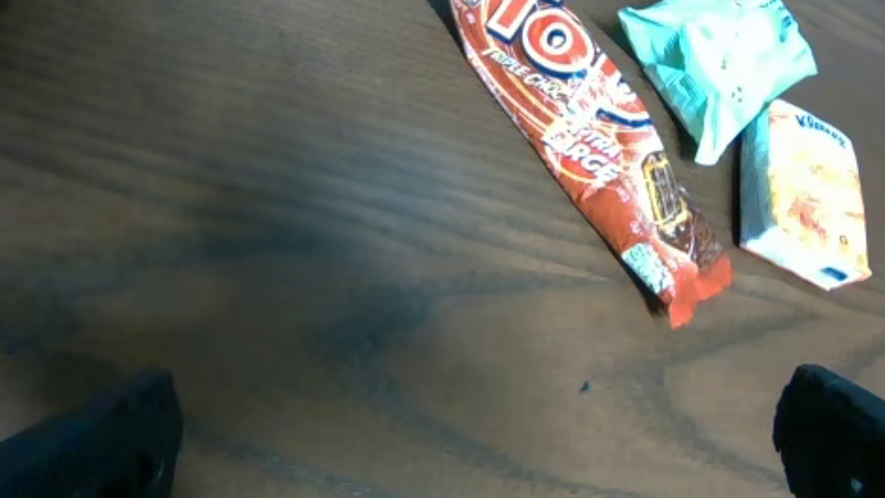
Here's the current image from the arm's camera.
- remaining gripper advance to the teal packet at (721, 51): 21 centimeters.
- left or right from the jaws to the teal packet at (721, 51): Right.
